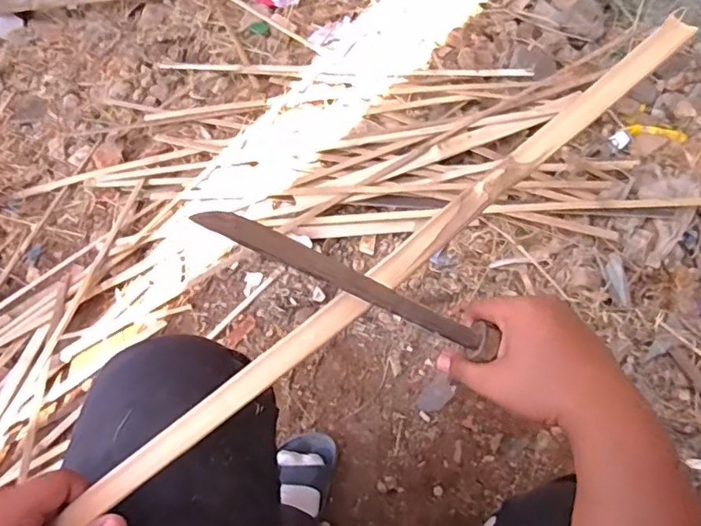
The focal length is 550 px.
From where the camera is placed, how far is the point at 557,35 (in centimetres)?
120.1

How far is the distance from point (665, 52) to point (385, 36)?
92.4cm

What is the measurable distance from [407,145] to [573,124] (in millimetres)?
618

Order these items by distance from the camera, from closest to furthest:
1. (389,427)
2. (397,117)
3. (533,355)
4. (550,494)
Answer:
(533,355) → (550,494) → (389,427) → (397,117)

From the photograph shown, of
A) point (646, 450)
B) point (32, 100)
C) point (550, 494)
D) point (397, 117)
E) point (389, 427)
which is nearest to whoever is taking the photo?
point (646, 450)

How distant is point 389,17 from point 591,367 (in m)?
1.158

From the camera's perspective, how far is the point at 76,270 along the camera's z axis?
1.041 m

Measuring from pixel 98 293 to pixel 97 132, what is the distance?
40.6 cm

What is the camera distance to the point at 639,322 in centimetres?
87.2

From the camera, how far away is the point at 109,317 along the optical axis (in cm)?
100.2

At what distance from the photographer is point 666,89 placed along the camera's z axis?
1.127 metres

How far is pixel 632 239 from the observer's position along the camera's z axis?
89.3cm

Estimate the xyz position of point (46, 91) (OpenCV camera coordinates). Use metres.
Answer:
(-0.692, -0.390, 1.295)

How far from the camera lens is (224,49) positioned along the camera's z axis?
1.315 m

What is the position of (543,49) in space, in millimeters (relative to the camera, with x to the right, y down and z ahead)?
(421, -461, 1186)

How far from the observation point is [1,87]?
130.4 centimetres

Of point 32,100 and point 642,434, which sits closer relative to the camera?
point 642,434

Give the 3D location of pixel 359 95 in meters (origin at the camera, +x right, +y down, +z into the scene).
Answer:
(0.022, -0.348, 1.158)

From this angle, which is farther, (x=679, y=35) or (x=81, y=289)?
(x=81, y=289)

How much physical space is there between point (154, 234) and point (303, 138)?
0.349 m

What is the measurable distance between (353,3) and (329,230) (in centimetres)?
67.6

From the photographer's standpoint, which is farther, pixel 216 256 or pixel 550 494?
pixel 216 256

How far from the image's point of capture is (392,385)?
0.893 metres
